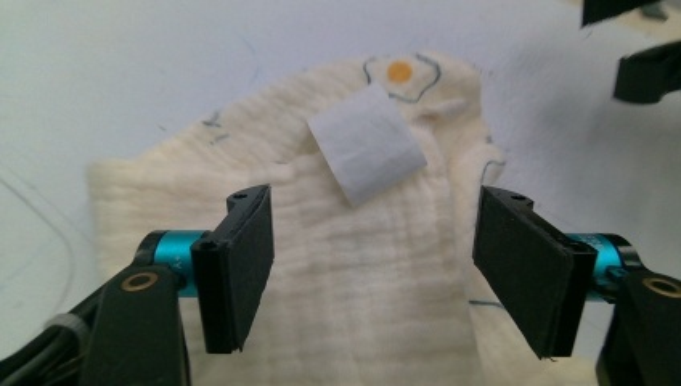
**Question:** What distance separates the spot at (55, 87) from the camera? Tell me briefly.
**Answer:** 17.7 centimeters, roughly.

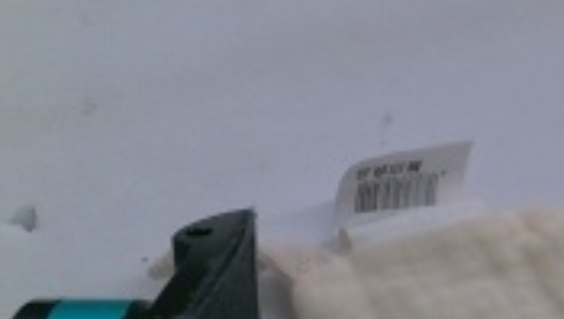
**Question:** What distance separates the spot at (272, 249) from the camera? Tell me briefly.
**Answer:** 14.9 centimeters, roughly.

